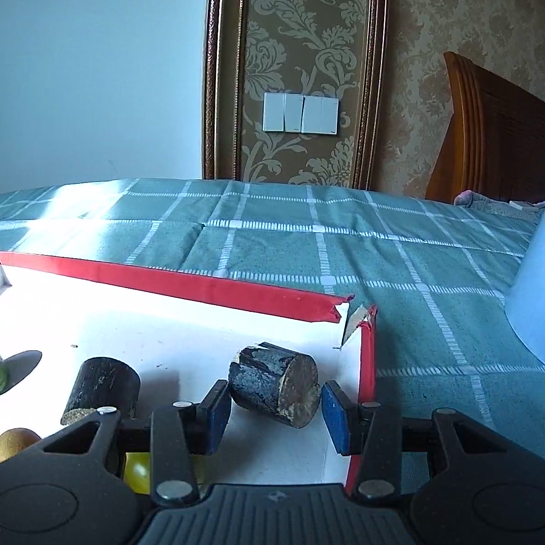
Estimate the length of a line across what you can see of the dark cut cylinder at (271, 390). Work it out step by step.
True size ≈ 2.7 cm
Endpoints: (263, 413), (287, 349)
Size in the image = √((287 − 263)² + (413 − 349)²) = 68 px
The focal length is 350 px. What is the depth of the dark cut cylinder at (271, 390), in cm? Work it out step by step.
Depth = focal length × true size ÷ size in the image = 350 × 2.7 ÷ 68 = 13.9 cm
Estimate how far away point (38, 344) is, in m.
0.196
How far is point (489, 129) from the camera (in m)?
0.733
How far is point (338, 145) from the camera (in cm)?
74.4
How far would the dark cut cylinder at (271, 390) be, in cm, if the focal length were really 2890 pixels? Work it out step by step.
Depth = focal length × true size ÷ size in the image = 2890 × 2.7 ÷ 68 = 114.8 cm
